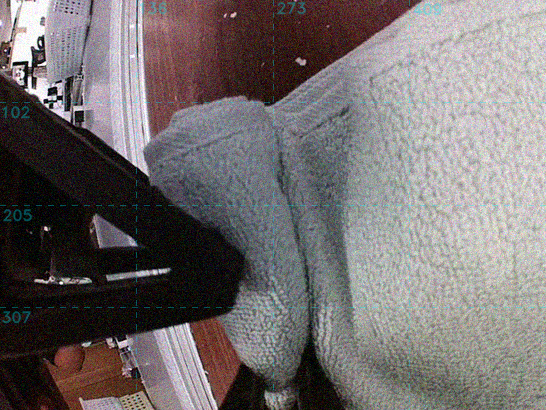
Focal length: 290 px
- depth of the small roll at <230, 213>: 6.5 centimeters.
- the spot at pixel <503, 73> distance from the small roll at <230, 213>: 6.5 centimeters.
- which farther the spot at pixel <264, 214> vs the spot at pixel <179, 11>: The spot at pixel <179, 11>.
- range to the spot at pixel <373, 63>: 6.1 centimeters.
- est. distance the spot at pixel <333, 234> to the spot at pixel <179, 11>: 16.3 centimeters.
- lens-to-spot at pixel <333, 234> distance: 7.6 centimeters.
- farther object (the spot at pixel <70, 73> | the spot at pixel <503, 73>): The spot at pixel <70, 73>.
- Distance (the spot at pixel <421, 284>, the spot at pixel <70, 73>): 93.9 centimeters.
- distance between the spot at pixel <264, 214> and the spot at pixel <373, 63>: 4.4 centimeters.
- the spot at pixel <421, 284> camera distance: 5.6 centimeters.
